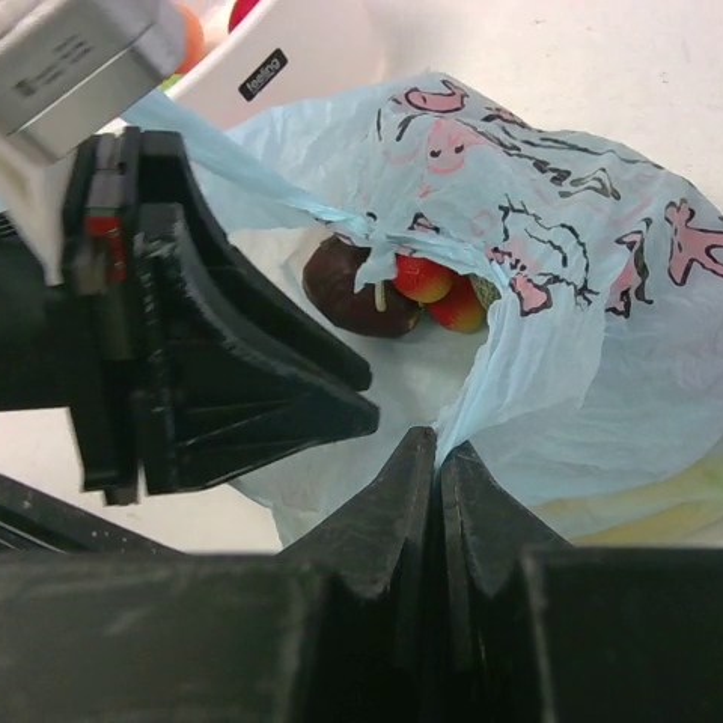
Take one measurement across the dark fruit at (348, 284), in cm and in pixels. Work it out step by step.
Physical size ~ 7.9 cm
Edges: (315, 251), (400, 337)
Size in the image = sqrt((400 - 315)**2 + (337 - 251)**2) = 121 px
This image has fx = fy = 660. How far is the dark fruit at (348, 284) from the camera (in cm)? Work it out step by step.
Depth = focal length * physical size / size in the image = 660 * 7.9 / 121 = 43.1 cm
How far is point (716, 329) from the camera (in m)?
0.30
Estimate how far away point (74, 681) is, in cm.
2.8
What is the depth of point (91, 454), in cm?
19.5
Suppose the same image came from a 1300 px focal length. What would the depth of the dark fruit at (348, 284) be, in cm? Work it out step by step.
Depth = focal length * physical size / size in the image = 1300 * 7.9 / 121 = 84.9 cm
